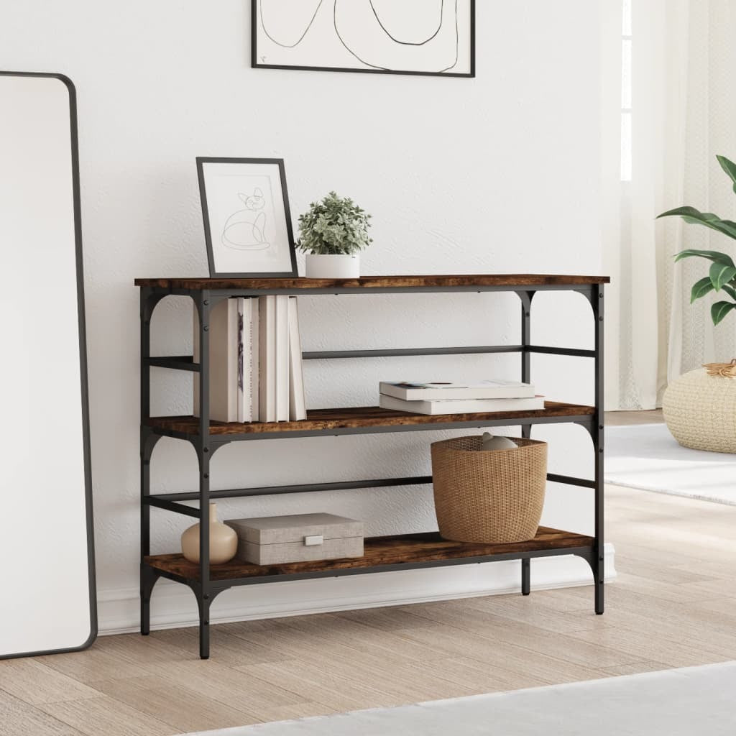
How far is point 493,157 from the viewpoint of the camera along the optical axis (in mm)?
5504

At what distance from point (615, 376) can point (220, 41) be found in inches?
288

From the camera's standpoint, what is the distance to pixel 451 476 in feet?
16.6

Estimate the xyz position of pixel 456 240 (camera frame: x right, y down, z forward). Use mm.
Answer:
(225, -323, 5442)

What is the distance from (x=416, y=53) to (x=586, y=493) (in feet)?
4.21

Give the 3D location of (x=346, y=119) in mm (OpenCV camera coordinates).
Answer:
(-53, -600, 5197)

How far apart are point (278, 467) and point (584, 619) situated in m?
0.81

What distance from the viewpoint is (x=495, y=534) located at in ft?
16.6

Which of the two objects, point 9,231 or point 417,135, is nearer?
point 9,231

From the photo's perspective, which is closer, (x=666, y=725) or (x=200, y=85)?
(x=666, y=725)

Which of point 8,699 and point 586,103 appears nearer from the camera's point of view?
point 8,699

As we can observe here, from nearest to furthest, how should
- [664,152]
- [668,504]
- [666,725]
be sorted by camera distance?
[666,725] < [668,504] < [664,152]

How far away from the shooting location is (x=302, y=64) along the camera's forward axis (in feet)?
16.7

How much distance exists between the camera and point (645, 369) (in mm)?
12221

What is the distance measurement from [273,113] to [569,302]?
3.47 feet

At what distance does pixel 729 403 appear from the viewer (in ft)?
31.3

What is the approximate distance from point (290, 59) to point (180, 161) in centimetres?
38

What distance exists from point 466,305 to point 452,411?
2.28 feet

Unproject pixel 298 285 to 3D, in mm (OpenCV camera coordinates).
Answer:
(-144, -171, 4458)

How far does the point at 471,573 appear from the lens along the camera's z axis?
216 inches

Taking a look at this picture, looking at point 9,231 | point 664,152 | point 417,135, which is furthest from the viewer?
point 664,152

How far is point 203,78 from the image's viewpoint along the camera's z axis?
16.2ft

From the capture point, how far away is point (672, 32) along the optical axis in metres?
12.0
